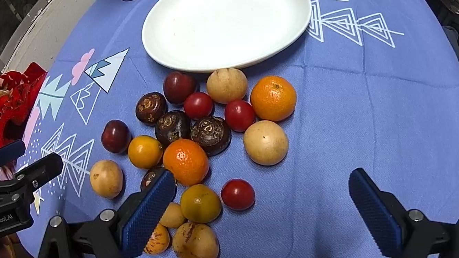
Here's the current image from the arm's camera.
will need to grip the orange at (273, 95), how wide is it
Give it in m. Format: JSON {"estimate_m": 0.05}
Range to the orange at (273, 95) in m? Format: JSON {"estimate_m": 0.21}
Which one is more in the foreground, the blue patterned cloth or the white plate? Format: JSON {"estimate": "blue patterned cloth"}
